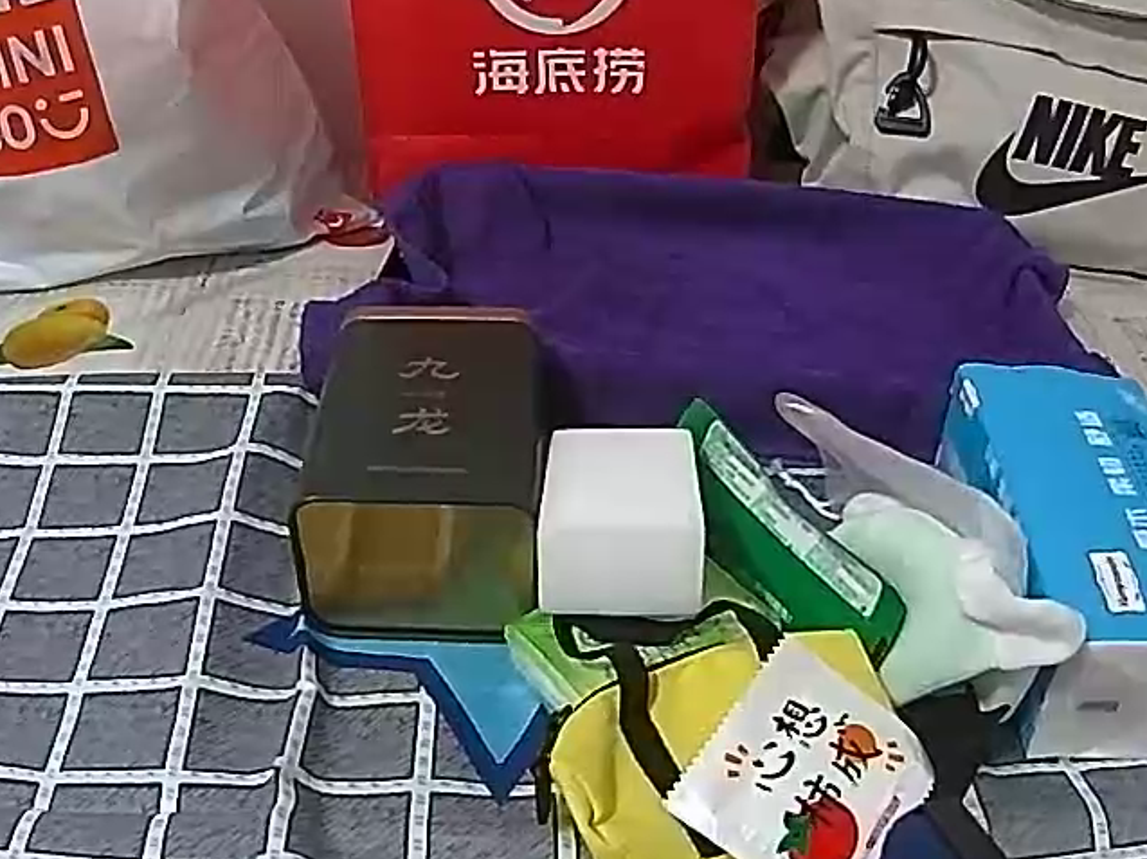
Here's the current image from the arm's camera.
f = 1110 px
To place the purple cloth located at (710, 289) at the dark tin located at (422, 469), the robot would have to move it horizontally to the left in the image.
In image terms, the vertical direction the blue tissue pack must move to reach the purple cloth located at (710, 289) is up.
Horizontally in the image, the white Miniso bag located at (62, 18) is, relative to the purple cloth located at (710, 289), to the left.
In this shot, the vertical image direction of the dark tin located at (422, 469) with respect to the snack packet is up.
